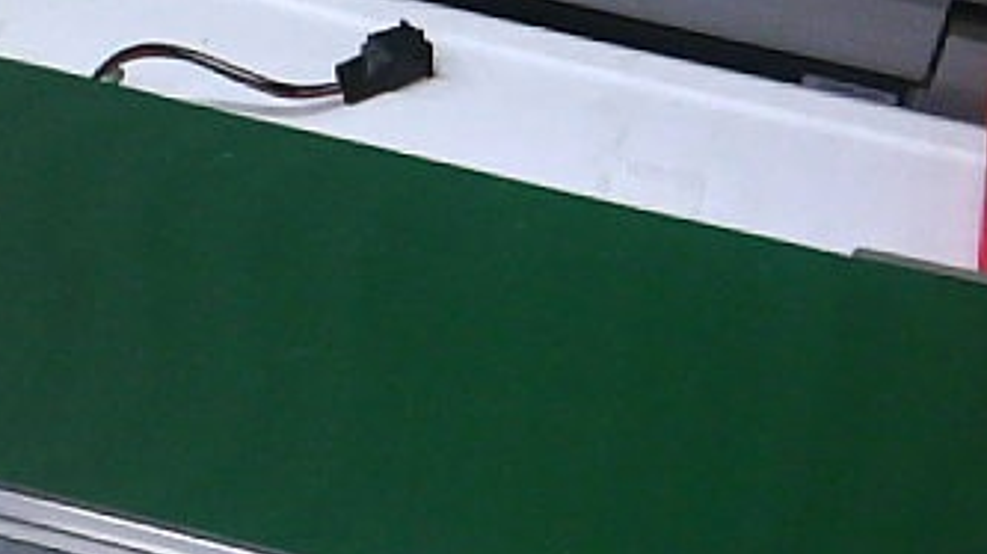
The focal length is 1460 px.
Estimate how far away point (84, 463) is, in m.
0.36
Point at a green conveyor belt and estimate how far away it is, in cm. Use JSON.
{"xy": [709, 445], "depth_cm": 37.9}
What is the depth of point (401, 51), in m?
0.57
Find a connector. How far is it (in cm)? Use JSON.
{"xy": [395, 57], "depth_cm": 56.6}
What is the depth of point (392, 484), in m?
0.36
